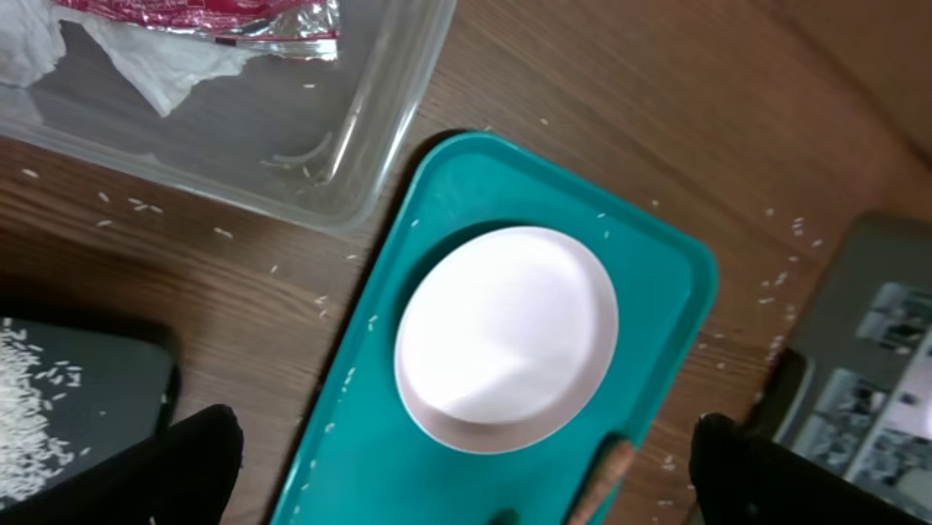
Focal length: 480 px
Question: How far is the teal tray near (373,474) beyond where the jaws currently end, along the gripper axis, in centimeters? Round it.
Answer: 19

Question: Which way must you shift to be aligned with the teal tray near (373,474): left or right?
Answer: left

